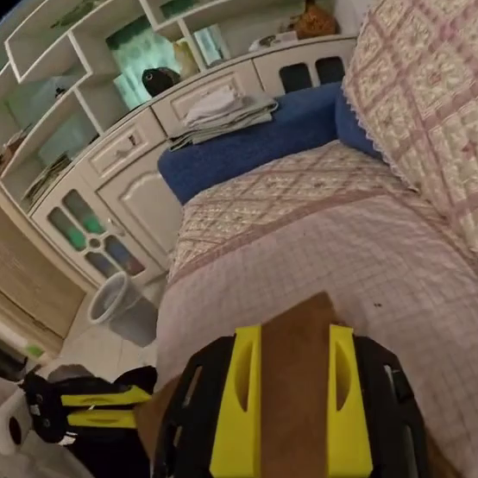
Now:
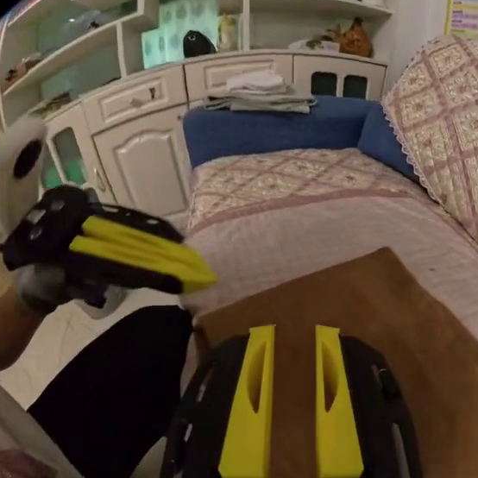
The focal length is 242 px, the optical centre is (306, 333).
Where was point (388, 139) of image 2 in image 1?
[353, 125]
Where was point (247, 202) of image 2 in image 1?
[211, 245]
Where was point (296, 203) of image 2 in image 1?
[248, 240]
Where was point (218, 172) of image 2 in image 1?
[198, 209]
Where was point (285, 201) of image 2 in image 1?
[239, 240]
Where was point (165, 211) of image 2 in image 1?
hidden
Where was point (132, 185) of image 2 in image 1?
[147, 225]
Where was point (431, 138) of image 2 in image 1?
[391, 113]
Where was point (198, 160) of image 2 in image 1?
[185, 198]
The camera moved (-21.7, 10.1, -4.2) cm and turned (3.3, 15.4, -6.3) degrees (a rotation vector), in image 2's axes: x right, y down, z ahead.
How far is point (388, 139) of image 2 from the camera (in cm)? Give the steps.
Same point in image 1: (353, 125)
Lens distortion: too large to triangulate
Depth ≈ 61.7 cm
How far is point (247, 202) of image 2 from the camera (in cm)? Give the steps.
Same point in image 1: (211, 245)
Lens distortion: too large to triangulate
Depth ≈ 53.4 cm
